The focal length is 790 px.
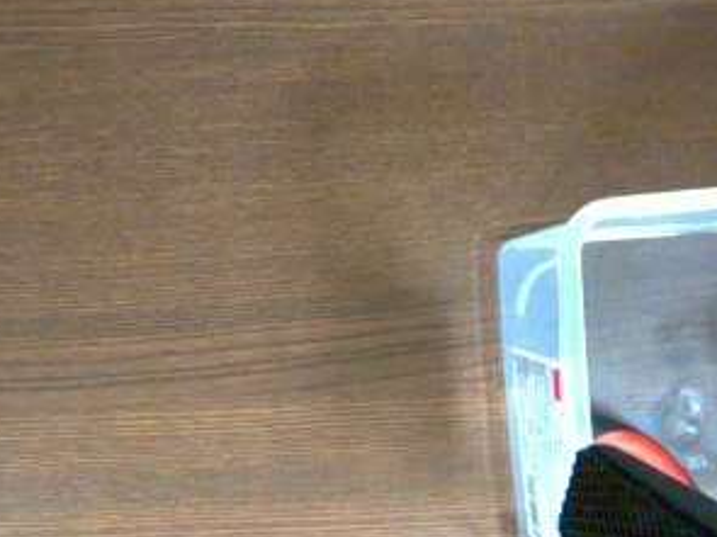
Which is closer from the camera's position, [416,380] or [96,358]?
[96,358]

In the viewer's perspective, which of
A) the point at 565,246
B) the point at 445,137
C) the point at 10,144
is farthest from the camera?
the point at 445,137

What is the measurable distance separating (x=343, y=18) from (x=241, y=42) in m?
0.05

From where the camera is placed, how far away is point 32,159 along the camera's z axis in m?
0.35

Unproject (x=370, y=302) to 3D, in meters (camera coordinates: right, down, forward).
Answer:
(0.004, 0.015, 0.380)

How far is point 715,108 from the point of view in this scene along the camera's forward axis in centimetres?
41.1

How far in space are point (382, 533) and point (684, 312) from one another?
17.4 cm

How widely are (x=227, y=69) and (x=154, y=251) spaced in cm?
9.4

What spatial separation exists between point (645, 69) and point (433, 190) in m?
0.12

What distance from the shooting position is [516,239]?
0.38 m

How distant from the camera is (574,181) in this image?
39.8cm

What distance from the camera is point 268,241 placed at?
372 mm

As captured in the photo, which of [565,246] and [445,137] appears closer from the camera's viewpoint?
[565,246]

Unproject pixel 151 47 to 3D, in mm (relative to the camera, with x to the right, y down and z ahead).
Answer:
(-98, -106, 362)

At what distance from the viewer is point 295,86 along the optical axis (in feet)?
1.23

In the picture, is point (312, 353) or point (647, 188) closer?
point (312, 353)

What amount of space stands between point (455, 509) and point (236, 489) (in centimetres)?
10.1

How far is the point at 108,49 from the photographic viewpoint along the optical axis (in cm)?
35.8

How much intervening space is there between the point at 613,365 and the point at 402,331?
9.9 cm

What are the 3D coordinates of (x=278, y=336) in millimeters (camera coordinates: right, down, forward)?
(-38, 32, 372)

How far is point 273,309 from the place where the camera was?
1.220ft

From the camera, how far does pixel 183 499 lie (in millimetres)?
364

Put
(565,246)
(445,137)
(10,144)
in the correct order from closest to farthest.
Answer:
(565,246)
(10,144)
(445,137)
